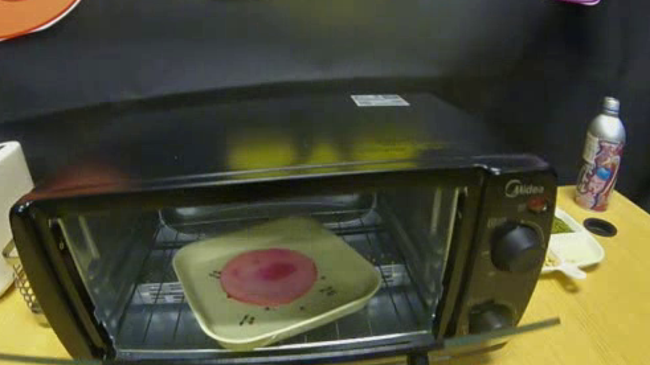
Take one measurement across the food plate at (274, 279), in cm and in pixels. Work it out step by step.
Real span ~ 14.6 cm
Edge pixels: (191, 307), (355, 251)
Apparent span = sqrt((355 - 191)**2 + (307 - 251)**2) = 173 px
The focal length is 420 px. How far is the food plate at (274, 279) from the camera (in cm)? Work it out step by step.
Depth = focal length * real span / apparent span = 420 * 14.6 / 173 = 35.4 cm
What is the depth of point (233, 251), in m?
0.371
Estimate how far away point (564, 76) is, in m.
0.621
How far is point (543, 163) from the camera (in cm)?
21.1
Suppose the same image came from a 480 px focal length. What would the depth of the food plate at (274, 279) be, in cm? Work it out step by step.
Depth = focal length * real span / apparent span = 480 * 14.6 / 173 = 40.5 cm
